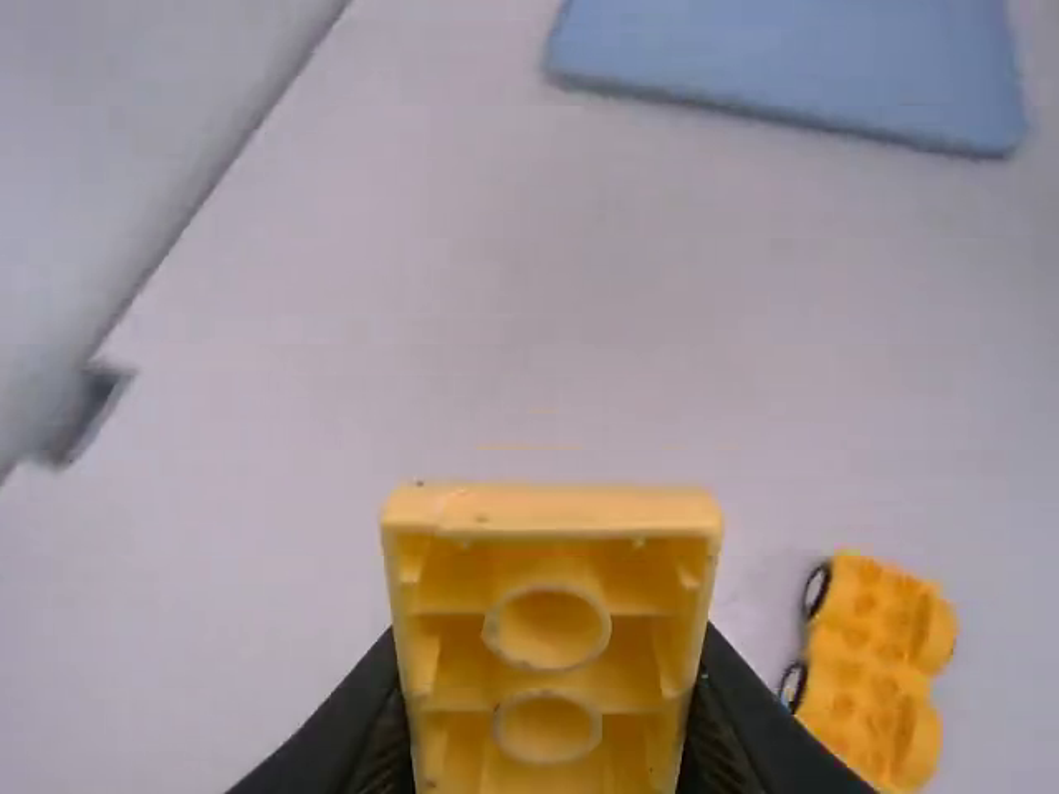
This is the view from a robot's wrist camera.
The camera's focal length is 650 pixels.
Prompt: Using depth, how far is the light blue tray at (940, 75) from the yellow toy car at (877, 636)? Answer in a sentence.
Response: As the crow flies, the light blue tray at (940, 75) to the yellow toy car at (877, 636) is 49.0 cm.

